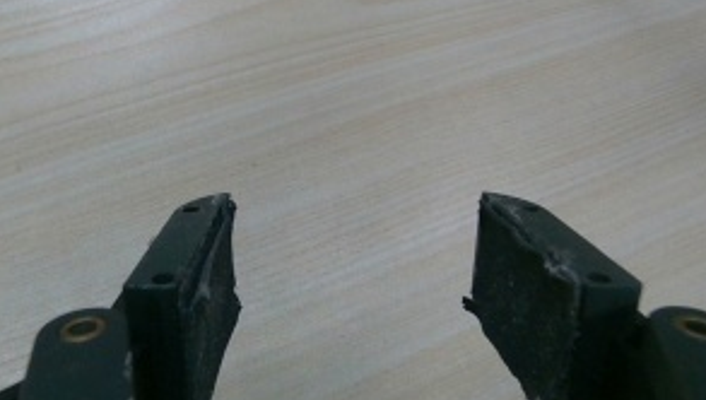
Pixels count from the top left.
What's the camera's distance to pixel column 80, row 148? Answer in a sentence. Answer: The camera is separated from pixel column 80, row 148 by 7 in.
Could you estimate how far pixel column 203, row 230 is from the camera? Answer in a sentence. Answer: The camera is separated from pixel column 203, row 230 by 3 in.
How far is pixel column 377, row 63 from where the picture was taken? Answer in a sentence. Answer: Looking through the camera, pixel column 377, row 63 is about 8 in away.
Measure pixel column 391, row 138 to pixel column 80, row 148, straight line. Answer in a sentence. Answer: Taking depth into account, pixel column 391, row 138 and pixel column 80, row 148 are 4 in apart.
Tell me how far into the scene pixel column 406, row 131 sits, measured from the camera. Answer in a sentence. Answer: Judging by eye, pixel column 406, row 131 is 8 in from the camera.
